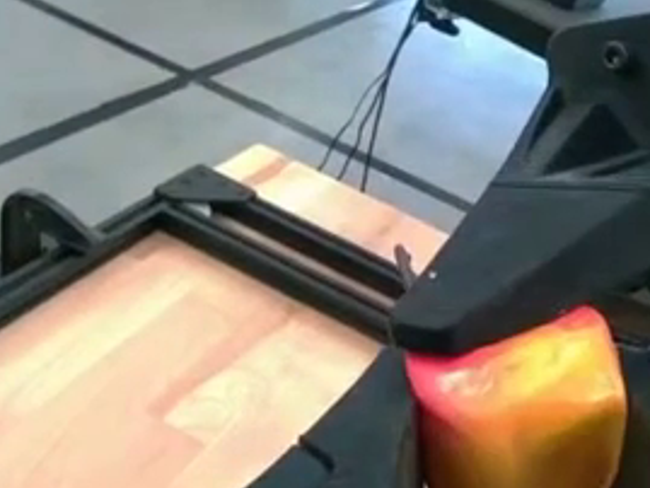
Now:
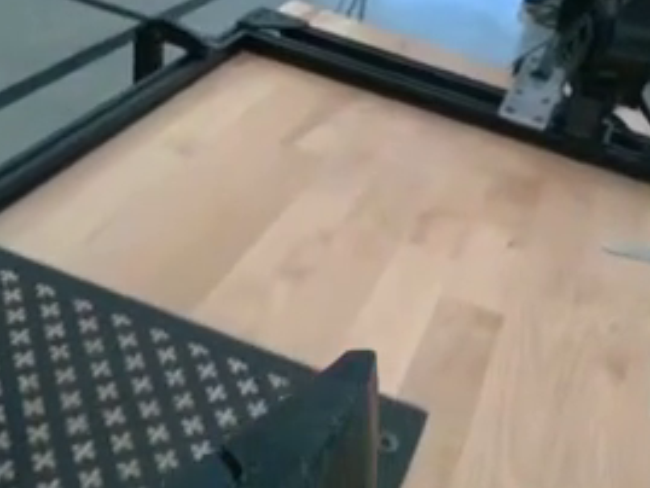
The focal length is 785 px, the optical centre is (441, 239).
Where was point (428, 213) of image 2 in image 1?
out of view
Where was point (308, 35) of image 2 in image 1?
[249, 211]
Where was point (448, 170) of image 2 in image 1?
hidden
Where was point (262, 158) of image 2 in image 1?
[103, 445]
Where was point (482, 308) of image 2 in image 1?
out of view
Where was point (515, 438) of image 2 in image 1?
out of view
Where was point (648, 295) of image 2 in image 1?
out of view
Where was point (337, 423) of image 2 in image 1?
on the gripper
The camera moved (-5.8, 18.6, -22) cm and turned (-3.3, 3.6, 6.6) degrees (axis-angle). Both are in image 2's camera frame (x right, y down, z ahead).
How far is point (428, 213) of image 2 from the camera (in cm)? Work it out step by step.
Same point in image 1: out of view, so can't triangulate
Depth ≈ 65.6 cm
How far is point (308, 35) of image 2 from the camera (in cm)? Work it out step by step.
Same point in image 1: (249, 211)
Lens distortion: small
Corrected for the turn = (249, 211) rotated by (3.3, -3.6, -6.6) degrees = (191, 190)
Parallax in y = 190 - 35 = 155 px
Pixels from centre = 190 - 239 = -49 px
Depth = (focal length · move down - pixels from centre · move ahead) / parallax = (785 · 18.6 - (-49) · (-22)) / 155 = (14601 - 1078) / 155 = 13523 / 155 = 87.2 cm
